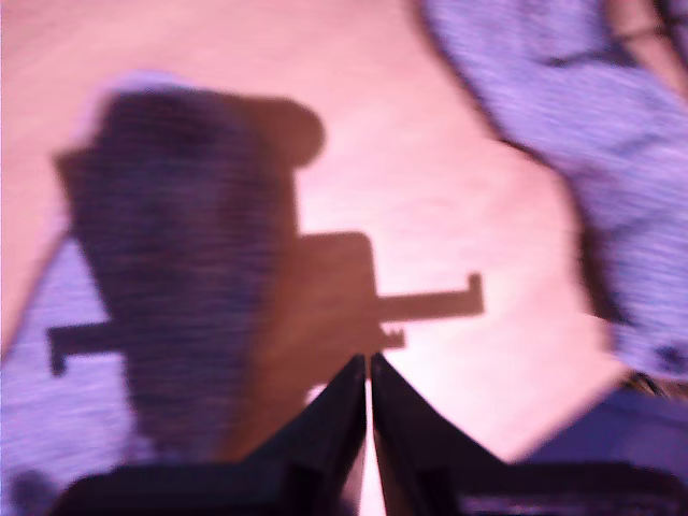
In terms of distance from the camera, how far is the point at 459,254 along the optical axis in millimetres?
228

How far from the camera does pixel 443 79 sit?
0.23 m

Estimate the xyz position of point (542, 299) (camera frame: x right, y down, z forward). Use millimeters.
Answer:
(92, 17, 234)

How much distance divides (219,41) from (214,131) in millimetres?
39

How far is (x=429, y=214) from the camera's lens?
226mm

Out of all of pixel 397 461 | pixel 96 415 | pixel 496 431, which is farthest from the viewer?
pixel 496 431

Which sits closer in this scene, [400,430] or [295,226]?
[400,430]

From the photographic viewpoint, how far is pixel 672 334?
0.754 feet

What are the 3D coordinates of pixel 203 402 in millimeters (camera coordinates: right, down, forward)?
(-63, 59, 208)

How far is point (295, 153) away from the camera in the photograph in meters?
0.22

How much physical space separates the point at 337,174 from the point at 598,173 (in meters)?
0.12

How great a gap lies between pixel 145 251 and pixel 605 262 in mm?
211

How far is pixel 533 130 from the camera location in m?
0.22

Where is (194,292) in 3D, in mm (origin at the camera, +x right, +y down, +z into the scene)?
(-67, 12, 209)

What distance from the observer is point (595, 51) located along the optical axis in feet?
0.74

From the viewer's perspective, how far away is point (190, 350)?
20.8 centimetres

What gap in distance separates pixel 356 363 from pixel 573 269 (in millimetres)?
157

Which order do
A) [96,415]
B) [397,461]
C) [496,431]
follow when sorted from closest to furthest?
[397,461]
[96,415]
[496,431]

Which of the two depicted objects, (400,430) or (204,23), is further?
(204,23)

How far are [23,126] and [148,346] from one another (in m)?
0.10

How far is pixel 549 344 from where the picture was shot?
0.23 metres

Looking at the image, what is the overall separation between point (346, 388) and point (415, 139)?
0.485 ft
